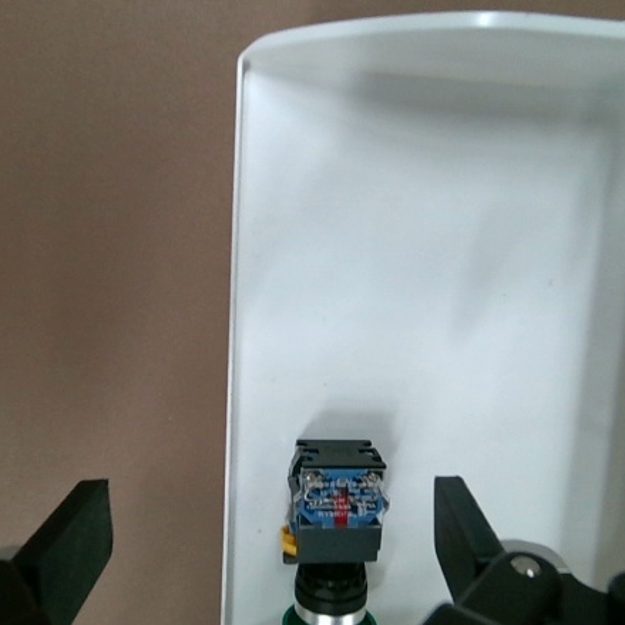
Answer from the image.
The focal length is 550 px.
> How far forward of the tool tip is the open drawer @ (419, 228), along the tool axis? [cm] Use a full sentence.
Moving straight along its axis, the tool tip reaches the level of the open drawer @ (419, 228) after 7.4 cm.
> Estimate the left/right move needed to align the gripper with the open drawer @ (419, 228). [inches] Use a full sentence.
Relative to the jaws, the side-to-side position of the open drawer @ (419, 228) is 2.3 in to the right.
